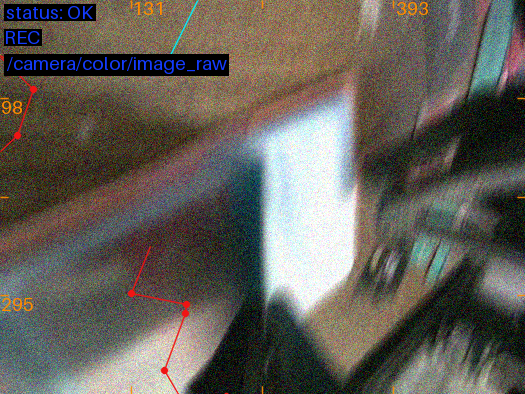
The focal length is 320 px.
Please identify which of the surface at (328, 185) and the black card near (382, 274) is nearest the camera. the surface at (328, 185)
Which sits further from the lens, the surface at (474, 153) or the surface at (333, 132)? the surface at (474, 153)
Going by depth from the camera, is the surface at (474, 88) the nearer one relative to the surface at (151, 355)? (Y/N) N
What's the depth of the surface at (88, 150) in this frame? 7.7 cm
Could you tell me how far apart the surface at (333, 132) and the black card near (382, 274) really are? 15.3 cm
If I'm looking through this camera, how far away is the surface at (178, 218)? 8.8 cm
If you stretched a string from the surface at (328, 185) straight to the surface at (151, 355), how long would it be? 8.9 cm
